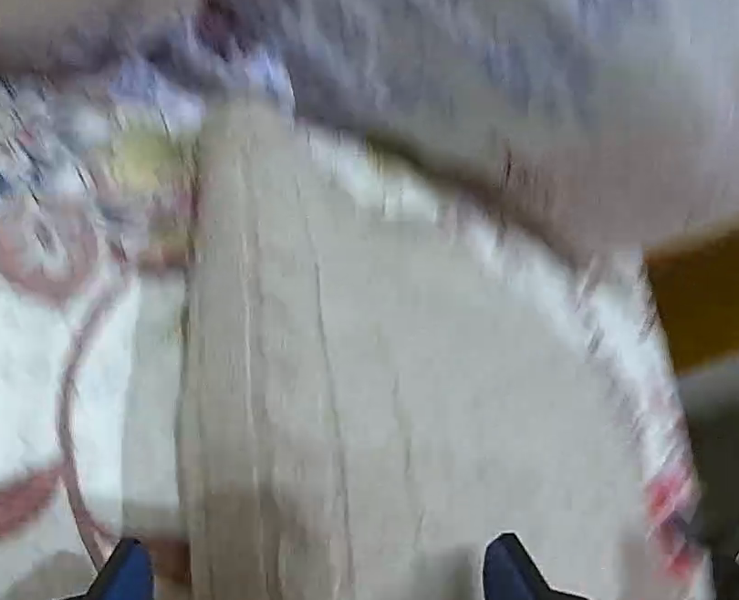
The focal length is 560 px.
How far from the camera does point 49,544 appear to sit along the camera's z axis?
0.352 ft

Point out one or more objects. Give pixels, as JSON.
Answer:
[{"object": "cream cable-knit sweater", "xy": [370, 468]}]

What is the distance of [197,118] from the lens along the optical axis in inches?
7.82

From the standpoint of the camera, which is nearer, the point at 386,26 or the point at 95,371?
the point at 95,371

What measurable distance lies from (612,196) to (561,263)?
0.078m

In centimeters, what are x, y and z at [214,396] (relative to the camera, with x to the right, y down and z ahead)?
(-3.8, 2.3, 13.4)

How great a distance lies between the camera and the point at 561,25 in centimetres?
22.3

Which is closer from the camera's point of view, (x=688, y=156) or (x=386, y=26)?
(x=386, y=26)

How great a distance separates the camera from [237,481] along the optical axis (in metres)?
0.123

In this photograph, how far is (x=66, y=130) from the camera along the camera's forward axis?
0.156 meters

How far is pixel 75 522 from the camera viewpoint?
0.376 ft

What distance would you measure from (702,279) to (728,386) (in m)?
0.771

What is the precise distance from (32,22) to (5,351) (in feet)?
0.357

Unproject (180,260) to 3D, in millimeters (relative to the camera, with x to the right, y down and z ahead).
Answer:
(-59, -14, 170)

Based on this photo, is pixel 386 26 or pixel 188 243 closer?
pixel 188 243

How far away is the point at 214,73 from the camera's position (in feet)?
0.702

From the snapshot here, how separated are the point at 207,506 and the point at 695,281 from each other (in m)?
1.629

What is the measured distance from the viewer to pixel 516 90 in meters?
0.259
